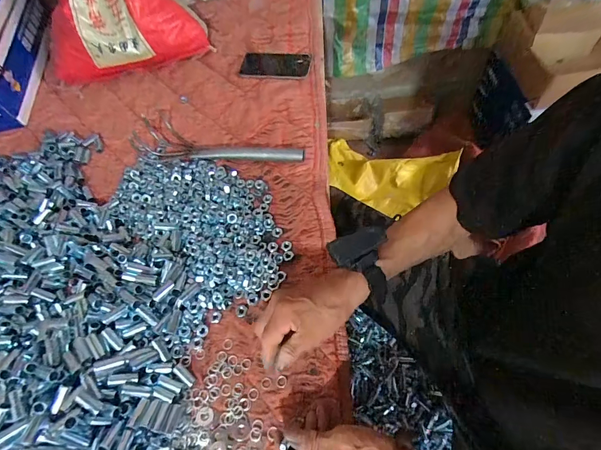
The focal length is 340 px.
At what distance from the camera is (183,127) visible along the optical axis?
2.169 ft

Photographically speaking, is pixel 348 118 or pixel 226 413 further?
pixel 348 118

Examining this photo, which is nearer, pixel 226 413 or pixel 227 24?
pixel 226 413

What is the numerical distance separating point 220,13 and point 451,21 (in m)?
0.657

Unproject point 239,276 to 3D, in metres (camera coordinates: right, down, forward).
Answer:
(-0.090, 0.076, 0.496)

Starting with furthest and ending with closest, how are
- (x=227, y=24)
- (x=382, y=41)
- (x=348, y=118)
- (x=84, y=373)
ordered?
(x=348, y=118), (x=382, y=41), (x=227, y=24), (x=84, y=373)

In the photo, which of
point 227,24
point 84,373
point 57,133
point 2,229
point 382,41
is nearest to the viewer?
point 84,373

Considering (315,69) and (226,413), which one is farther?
(315,69)

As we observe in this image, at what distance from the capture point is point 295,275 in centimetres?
50.9

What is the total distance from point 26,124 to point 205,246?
0.497 meters

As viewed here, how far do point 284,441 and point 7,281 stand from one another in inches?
17.98

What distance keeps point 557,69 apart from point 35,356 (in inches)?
55.52

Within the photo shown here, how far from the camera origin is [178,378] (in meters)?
0.437

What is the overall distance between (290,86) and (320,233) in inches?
13.33

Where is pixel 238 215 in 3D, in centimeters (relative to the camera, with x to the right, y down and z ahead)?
(-10.1, -1.6, 54.9)

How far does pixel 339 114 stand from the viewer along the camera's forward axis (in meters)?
1.254

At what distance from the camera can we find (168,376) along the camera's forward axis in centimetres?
43.5

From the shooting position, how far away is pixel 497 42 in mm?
1048

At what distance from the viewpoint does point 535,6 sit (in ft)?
3.132

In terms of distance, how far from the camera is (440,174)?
105.0 centimetres

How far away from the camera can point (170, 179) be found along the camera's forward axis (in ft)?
1.874

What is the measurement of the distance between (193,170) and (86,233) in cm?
19.7

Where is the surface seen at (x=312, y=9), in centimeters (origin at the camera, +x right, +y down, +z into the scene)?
(2.9, -52.2, 81.1)
